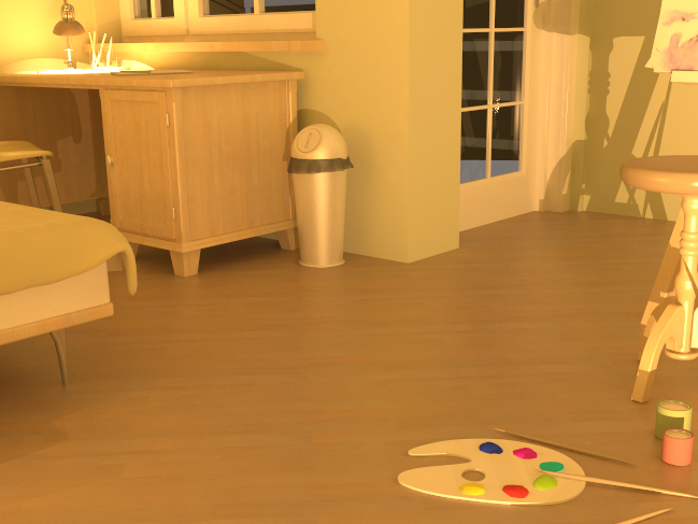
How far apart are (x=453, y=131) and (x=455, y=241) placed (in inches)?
17.6

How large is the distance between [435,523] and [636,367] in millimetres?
1019

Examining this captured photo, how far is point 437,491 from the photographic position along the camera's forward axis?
1.84m

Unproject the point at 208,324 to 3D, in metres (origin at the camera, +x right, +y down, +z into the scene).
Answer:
(-0.44, 0.19, 2.96)

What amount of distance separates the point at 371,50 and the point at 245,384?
168 cm

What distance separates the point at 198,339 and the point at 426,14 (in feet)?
5.11

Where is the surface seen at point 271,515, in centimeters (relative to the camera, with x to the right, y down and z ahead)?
(-14, 47, 176)

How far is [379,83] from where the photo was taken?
12.0 feet

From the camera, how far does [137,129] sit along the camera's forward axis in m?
3.57

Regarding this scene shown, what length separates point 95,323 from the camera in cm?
299

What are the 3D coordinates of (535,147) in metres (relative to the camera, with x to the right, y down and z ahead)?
(0.90, -0.55, 4.67)

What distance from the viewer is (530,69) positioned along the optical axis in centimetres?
453

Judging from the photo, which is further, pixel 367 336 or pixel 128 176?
pixel 128 176

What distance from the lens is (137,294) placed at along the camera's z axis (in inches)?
131

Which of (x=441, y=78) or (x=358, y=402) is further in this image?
(x=441, y=78)

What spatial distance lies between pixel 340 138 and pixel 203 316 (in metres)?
0.95

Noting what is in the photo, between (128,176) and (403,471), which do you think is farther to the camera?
(128,176)

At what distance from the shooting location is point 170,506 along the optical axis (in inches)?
70.8

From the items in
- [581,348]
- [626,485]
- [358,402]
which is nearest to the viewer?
[626,485]

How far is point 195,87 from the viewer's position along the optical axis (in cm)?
350

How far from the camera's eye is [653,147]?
14.6 ft

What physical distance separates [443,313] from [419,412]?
0.83 m

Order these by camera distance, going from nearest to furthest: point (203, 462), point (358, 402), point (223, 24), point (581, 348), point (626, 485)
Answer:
point (626, 485), point (203, 462), point (358, 402), point (581, 348), point (223, 24)
